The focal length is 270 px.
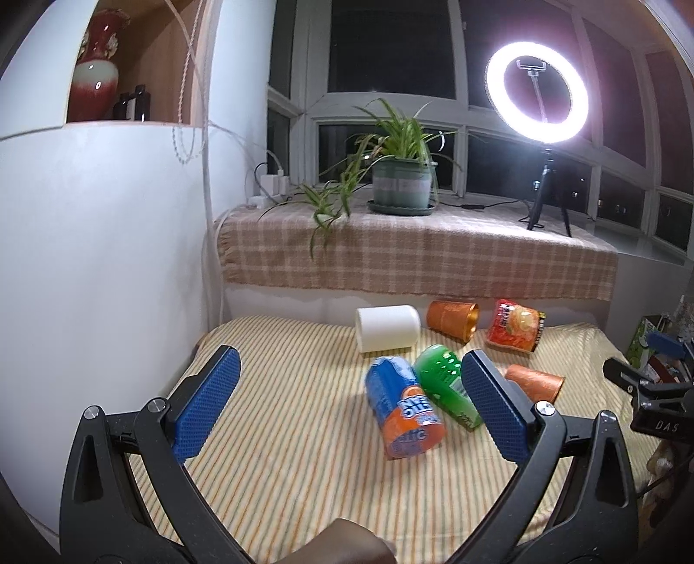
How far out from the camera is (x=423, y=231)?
0.442 metres

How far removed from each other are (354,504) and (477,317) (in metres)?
0.388

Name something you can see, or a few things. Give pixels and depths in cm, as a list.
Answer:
- blue-orange cup (401, 410): 24.4 cm
- striped bed (282, 477): 21.5 cm

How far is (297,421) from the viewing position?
291 millimetres

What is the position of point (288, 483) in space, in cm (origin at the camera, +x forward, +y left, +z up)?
(20.9, 6.1, -21.4)

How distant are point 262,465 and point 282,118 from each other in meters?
1.102

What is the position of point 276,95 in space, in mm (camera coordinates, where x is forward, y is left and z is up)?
(698, 230, 580)

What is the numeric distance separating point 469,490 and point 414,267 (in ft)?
1.201

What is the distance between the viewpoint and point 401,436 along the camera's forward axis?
0.221 meters

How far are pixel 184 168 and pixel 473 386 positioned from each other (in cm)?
50.1

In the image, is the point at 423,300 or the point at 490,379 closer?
the point at 490,379

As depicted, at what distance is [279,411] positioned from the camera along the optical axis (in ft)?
1.000

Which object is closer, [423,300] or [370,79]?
[423,300]

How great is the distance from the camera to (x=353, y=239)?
46.1cm

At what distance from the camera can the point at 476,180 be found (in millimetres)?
1069

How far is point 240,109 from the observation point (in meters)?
0.512

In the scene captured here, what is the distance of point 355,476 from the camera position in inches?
8.71

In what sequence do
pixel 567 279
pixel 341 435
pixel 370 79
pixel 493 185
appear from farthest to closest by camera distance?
pixel 493 185, pixel 370 79, pixel 567 279, pixel 341 435
